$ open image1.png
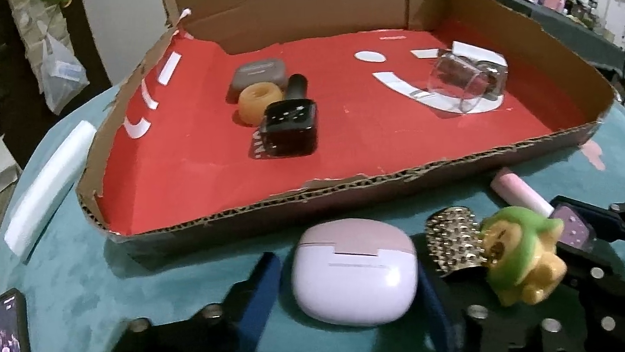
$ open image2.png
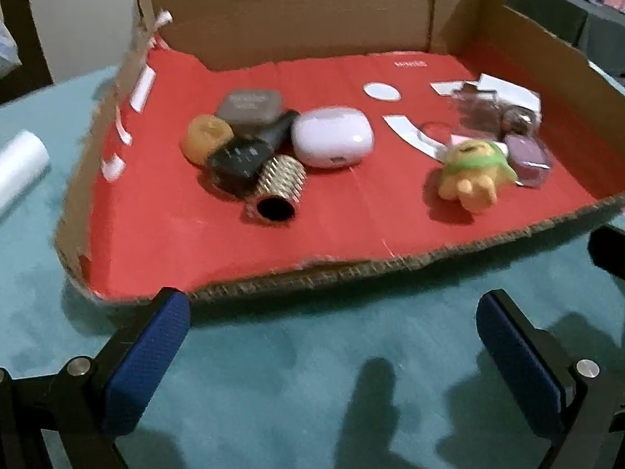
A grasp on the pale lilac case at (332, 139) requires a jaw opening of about 5.2 cm.
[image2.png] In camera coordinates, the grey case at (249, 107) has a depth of 24.7 cm.
